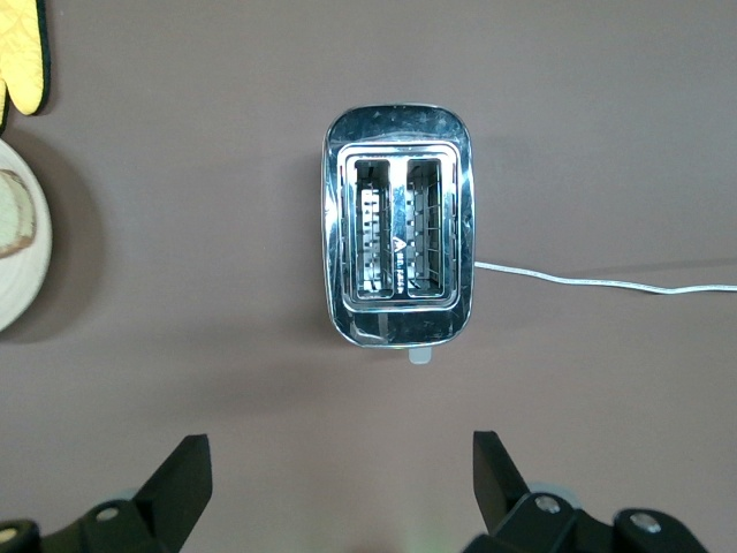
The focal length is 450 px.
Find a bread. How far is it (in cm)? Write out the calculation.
Location: (16, 204)
Opposite edges: (17, 175), (17, 250)
Apparent size = 250 - 175 = 75 px
Physical size ≈ 9.7 cm
Distance from the camera = focal length * physical size / apparent size = 450 * 9.7 / 75 = 58.2 cm
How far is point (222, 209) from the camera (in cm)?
61.7
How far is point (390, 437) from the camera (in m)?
0.66
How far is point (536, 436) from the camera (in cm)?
66.6
